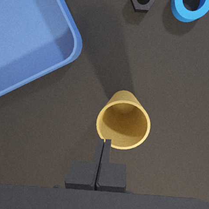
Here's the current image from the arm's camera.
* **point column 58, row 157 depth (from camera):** 335 mm
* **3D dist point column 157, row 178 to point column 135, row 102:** 228 mm
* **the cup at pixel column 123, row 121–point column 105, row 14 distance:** 172 mm
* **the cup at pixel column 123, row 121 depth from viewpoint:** 258 mm
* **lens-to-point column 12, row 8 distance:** 254 mm
